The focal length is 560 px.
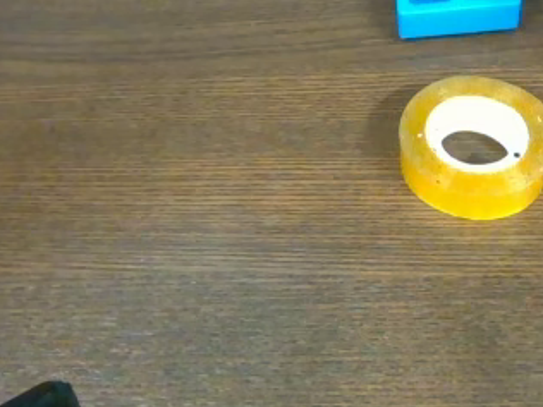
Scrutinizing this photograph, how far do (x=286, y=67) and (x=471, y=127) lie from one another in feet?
0.30

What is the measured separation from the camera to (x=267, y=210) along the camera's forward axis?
0.728ft

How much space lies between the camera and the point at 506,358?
0.17 meters

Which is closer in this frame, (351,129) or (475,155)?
(475,155)

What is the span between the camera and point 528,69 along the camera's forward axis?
22.4 cm

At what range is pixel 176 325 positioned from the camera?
208mm

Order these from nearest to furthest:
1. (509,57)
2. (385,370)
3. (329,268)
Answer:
(385,370)
(329,268)
(509,57)

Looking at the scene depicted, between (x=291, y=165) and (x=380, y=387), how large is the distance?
0.311ft

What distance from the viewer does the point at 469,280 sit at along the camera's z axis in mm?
188

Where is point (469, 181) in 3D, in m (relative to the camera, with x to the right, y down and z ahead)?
(0.069, -0.008, 0.187)

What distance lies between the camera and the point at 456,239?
19.6 cm

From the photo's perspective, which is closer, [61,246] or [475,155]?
[475,155]

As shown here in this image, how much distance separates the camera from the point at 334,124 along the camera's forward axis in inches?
9.22

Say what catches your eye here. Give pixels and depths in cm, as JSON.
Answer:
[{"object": "yellow tape roll", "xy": [478, 146], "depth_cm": 21.1}]

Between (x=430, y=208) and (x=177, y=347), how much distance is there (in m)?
0.10

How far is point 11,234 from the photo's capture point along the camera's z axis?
9.70 inches

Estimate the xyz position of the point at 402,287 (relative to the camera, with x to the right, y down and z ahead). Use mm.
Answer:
(47, 30, 193)

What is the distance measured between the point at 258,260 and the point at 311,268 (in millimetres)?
21
